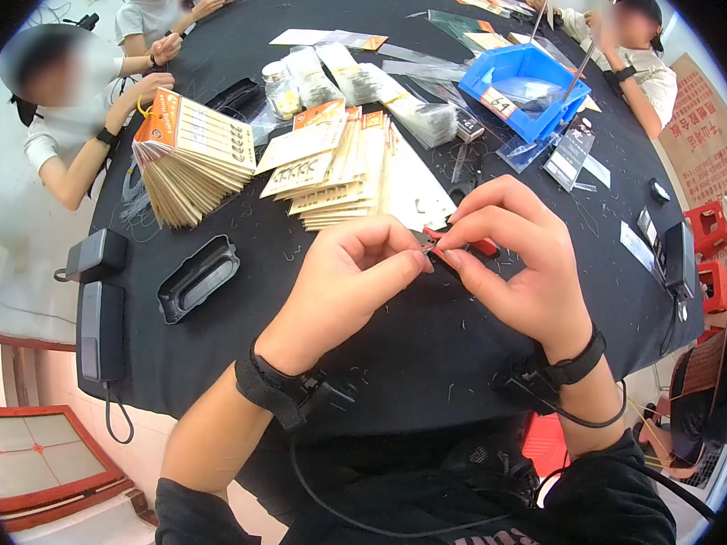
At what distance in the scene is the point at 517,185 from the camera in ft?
0.53

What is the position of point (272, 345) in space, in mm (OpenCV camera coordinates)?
(-62, 50, 179)

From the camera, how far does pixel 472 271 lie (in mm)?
174

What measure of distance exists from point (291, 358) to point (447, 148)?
28.4 centimetres

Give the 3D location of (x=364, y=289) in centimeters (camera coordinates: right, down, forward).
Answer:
(0.1, 1.0, 17.1)

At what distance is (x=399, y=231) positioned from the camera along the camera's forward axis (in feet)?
0.64

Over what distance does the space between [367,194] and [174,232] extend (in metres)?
0.24

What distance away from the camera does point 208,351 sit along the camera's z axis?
25.1 centimetres

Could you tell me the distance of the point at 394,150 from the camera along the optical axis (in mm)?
280

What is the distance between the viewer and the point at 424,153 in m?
0.30

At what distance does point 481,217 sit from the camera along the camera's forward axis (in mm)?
163

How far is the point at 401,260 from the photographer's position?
0.17 metres

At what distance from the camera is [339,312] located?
6.80 inches

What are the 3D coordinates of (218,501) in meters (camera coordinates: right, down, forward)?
(-0.150, 0.235, 0.185)
